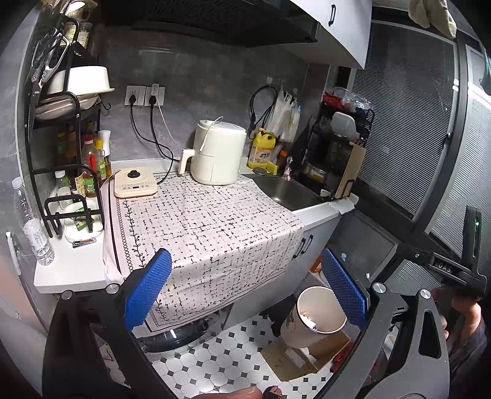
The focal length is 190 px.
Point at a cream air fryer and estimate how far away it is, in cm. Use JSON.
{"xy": [218, 153], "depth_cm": 73.1}
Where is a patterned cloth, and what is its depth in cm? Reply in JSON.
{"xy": [209, 221], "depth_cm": 59.2}
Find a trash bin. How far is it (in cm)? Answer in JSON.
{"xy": [319, 316], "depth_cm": 73.4}
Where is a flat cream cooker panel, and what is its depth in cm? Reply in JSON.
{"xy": [135, 184], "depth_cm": 62.3}
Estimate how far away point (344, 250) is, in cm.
111.0
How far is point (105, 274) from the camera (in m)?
0.31
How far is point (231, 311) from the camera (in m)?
0.82
